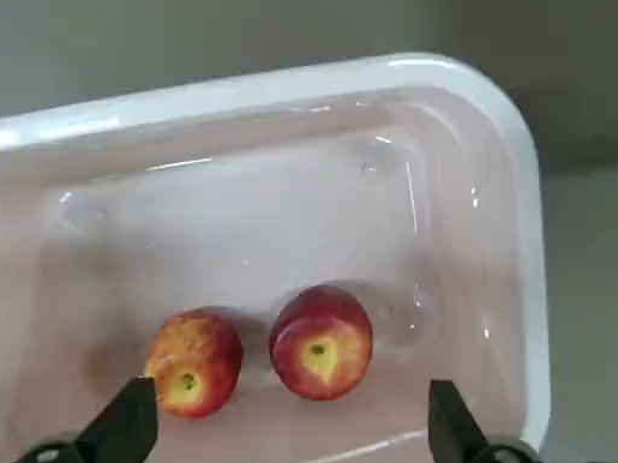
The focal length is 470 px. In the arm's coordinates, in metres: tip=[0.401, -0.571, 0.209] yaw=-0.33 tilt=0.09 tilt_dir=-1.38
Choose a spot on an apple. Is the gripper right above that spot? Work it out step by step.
Apple: at (322, 336)
Where the gripper would land: (301, 245)
Gap right in the picture ≈ 0.014 m
Gap up in the picture ≈ -0.046 m
Picture right, in the arm's axes = (cos(yaw), sin(yaw)) = (cos(-0.33), sin(-0.33)) = (0.946, -0.324)
Picture up, in the arm's axes = (-sin(yaw), cos(yaw)) = (0.324, 0.946)
Move = gap right × picture right + gap up × picture up = 0.014 × (0.946, -0.324) + (-0.046) × (0.324, 0.946) = (-0.002, -0.048) m
Goal = tip + move = (0.401, -0.571) + (-0.002, -0.048) = (0.399, -0.619) m
Distance to move = √((-0.002)² + (-0.048)²) = 0.048 m
Lined up (within 0.02 m)? 0.048 ≥ 0.02, so no
